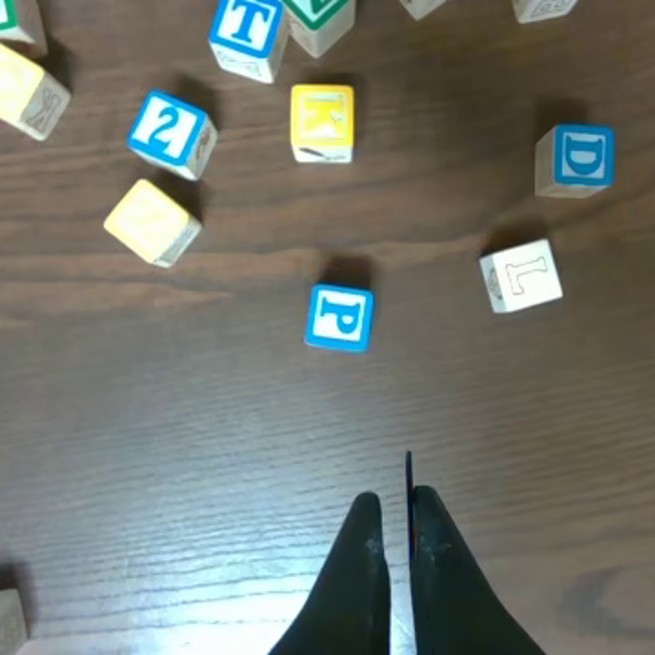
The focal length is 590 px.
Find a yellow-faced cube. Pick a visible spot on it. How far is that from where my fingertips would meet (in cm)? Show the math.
Where the fingertips would meet: at (380, 541), depth: about 9.5 cm
Yellow-faced cube: at (151, 224), depth: about 28.2 cm
Ahead = object depth - fingertip depth = 28.2 - 9.5 = 18.7 cm
Right of the fingertips: about -11.0 cm
Down from the fingertips: about -8.3 cm
Distance = sqrt(ahead^2 + right^2 + down^2) = sqrt(18.7^2 + (-11.0)^2 + (-8.3)^2) = 23.2 cm
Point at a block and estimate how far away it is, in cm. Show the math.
Position in the image: (10, 84)
Opposite edges: (0, 117), (33, 62)
Span in pixels = sqrt((33 - 0)^2 + (117 - 62)^2) = 64 px
Physical span: about 3.0 cm
Depth = focal length * physical span / span in pixels = 590 * 3.0 / 64 = 27.7 cm
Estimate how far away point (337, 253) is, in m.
0.32
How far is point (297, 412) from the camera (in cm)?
31.8
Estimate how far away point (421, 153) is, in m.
0.32
